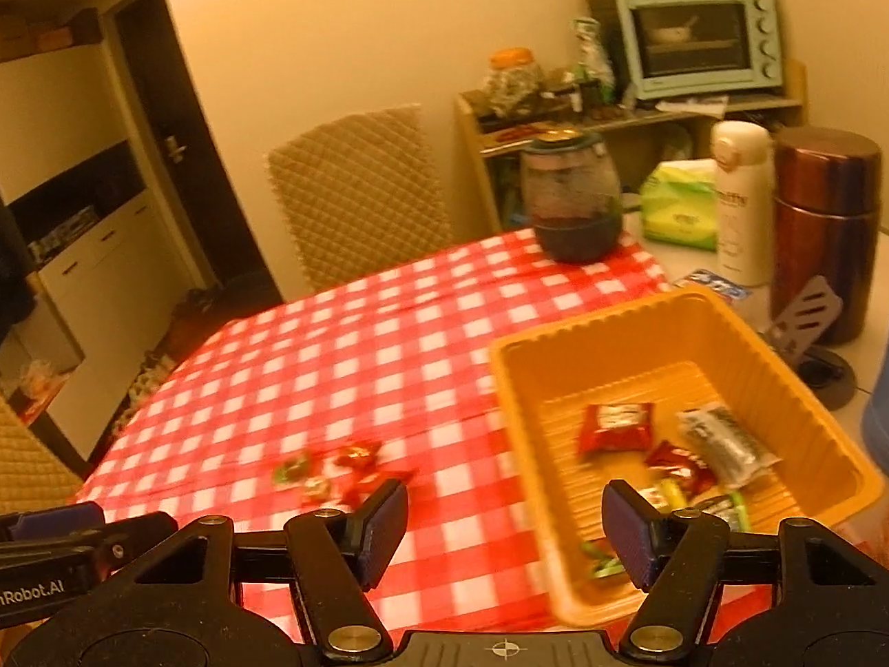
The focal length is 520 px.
The maximum extent of the red candy packet near [611, 426] is roughly 57 mm.
The red candy packet near [611, 426] measures 38 mm across.
Between the orange plastic tray near [676, 351] and the red candy packet near [611, 426], the lens is nearest to the red candy packet.
